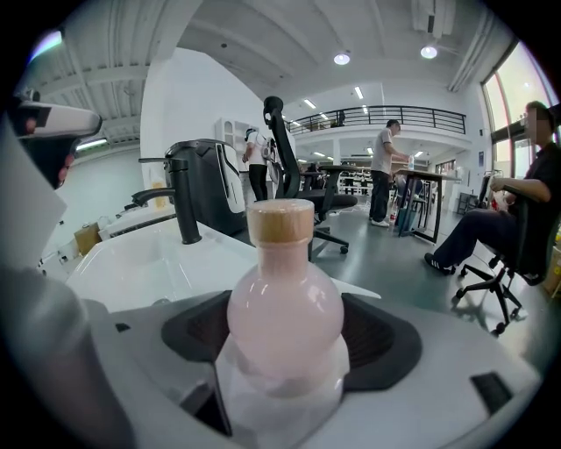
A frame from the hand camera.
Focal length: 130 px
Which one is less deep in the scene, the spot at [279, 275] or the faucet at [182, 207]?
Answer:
the spot at [279, 275]
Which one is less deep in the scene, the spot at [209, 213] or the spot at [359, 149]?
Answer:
the spot at [209, 213]
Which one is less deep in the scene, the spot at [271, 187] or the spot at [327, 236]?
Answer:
the spot at [327, 236]
